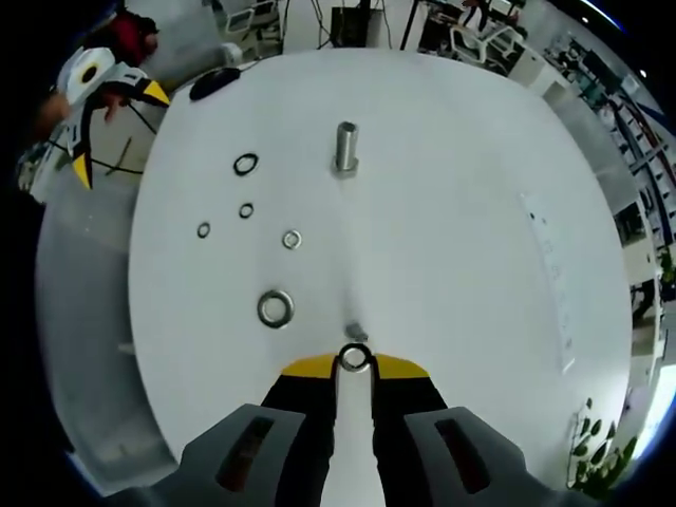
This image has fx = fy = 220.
**How much distance separates the camera from pixel (453,382)? Give it in millimetres.**
188

**How far from the camera would you say pixel (292,311) is? Give it in millimetres.**
198

**Please tell me the depth of pixel (279,233) as seen from the camera. Give it in millimetres.**
217

**Does pixel (350,127) lie beyond 76 millimetres of the camera? Answer yes or no.**
yes

